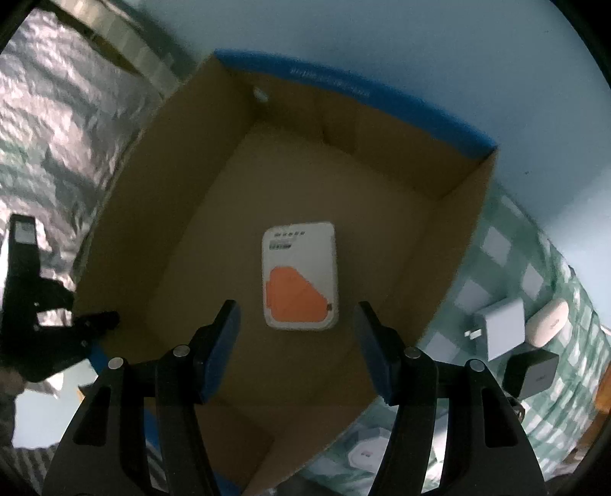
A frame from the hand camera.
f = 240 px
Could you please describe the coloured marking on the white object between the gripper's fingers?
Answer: It has a large, solid orange patch on its lower part, with small dark markings near the top.
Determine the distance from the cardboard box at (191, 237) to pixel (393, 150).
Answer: 21.5 cm.
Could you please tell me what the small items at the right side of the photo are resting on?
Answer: They are resting on a green and white cloth.
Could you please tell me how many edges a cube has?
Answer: A cube has twelve edges.
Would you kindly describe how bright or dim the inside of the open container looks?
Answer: The inside looks rather dim and shadowed.
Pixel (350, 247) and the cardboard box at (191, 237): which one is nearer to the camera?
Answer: Pixel (350, 247).
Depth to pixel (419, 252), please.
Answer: 17.4 cm.
